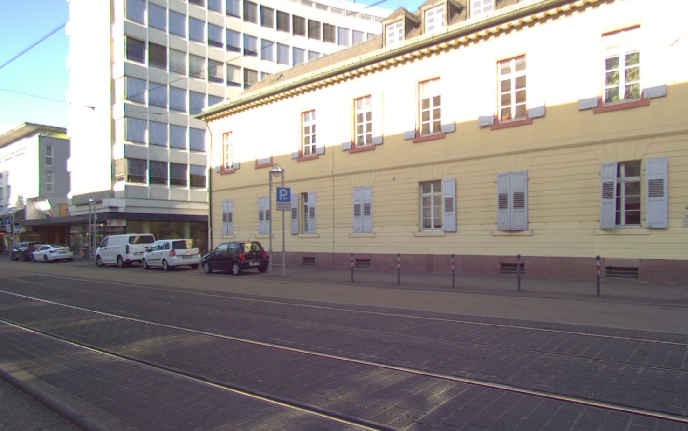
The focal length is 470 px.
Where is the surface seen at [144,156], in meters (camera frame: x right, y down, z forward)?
(-16.38, -4.67, 39.53)

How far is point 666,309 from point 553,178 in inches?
266

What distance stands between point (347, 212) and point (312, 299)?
9784 millimetres

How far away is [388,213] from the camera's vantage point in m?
20.0

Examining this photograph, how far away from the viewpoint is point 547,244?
15.4 m

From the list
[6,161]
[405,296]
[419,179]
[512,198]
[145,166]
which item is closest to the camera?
[405,296]

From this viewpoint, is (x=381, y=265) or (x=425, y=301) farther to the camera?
(x=381, y=265)

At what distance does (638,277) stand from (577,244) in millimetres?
1974

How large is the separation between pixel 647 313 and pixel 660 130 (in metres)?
7.10

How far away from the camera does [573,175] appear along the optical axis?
14.9 m

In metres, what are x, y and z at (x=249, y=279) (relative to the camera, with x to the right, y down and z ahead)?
(-3.87, 2.57, 19.38)

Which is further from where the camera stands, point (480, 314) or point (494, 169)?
point (494, 169)

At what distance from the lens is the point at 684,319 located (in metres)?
7.87

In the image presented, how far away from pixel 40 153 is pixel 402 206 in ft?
158

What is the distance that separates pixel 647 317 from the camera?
8059 millimetres

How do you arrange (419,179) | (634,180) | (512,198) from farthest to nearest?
(419,179) > (512,198) > (634,180)

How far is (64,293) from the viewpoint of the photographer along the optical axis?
1328cm

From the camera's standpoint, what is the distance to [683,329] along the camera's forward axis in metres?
6.95

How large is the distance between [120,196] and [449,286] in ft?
106

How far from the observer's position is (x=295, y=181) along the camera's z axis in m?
24.0

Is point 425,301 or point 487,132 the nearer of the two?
point 425,301

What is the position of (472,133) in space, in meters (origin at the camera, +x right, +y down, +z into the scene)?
(4.88, -3.00, 17.42)

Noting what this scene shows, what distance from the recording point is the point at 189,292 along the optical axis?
1341cm
